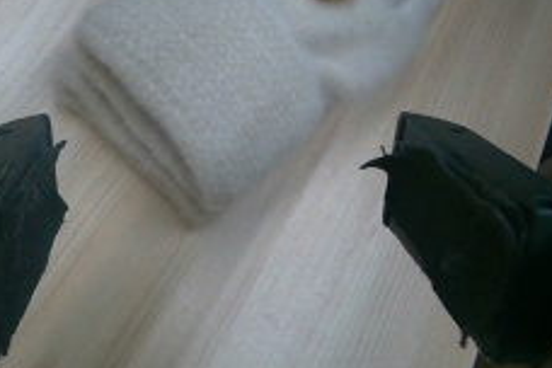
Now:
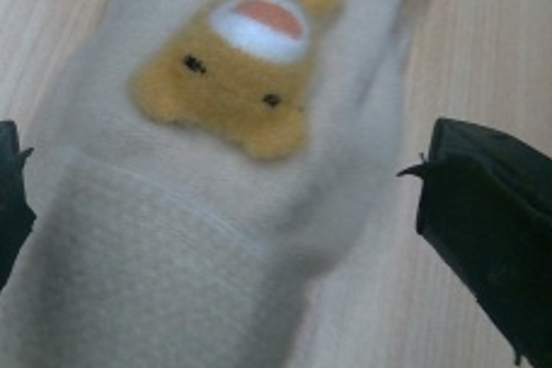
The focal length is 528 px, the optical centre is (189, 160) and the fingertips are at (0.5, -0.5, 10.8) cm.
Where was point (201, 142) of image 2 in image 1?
out of view
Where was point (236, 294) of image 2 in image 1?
[279, 72]
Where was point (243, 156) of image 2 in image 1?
out of view
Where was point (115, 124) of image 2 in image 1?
out of view
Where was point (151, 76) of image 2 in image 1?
out of view
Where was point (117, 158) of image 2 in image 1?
out of view
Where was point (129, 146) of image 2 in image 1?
out of view
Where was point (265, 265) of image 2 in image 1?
[303, 67]
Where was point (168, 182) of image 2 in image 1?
out of view
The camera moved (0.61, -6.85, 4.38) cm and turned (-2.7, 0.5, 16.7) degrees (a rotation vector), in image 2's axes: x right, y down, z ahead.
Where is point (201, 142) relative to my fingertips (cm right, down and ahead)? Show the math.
Same point in image 1: out of view, so can't triangulate
Depth: about 11.9 cm
Right of the camera = (x - centre x) * depth / focal length = (201 - 189) * 11.9 / 528 = 0.3 cm
Down from the camera = (y - centre y) * depth / focal length = (142 - 160) * 11.9 / 528 = -0.4 cm
Offset = (right, down, depth) - fingertips = (0.3, -0.4, 11.9) - (0.5, -0.5, 10.8) = (-0.2, 0.1, 1.1) cm
Between the fingers? maybe
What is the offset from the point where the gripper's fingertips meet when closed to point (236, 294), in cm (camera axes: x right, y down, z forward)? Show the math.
Same point in image 1: (279, 72)
Lens distortion: small
With the camera's turn undone = (279, 72) rotated by (2.7, -0.5, -16.7) degrees = (242, 25)
Shift in y = 25 - 294 = -269 px
Pixels from centre = 25 - 160 = -135 px
Depth = (focal length * move down - pixels from centre * move ahead) / shift = (528 * (-6.85) - (-135) * 4.38) / (-269) = (-3616.8 - (-591.3)) / (-269) = -3025.5 / (-269) = 11.2 cm
Right of the camera = (x - centre x) * depth / focal length = (236 - 189) * 11.2 / 528 = 1.0 cm
Down from the camera = (y - centre y) * depth / focal length = (294 - 160) * 11.2 / 528 = 2.8 cm
Offset = (right, down, depth) - fingertips = (1.0, 2.8, 11.2) - (0.5, -0.5, 10.8) = (0.5, 3.3, 0.4) cm
Between the fingers? no
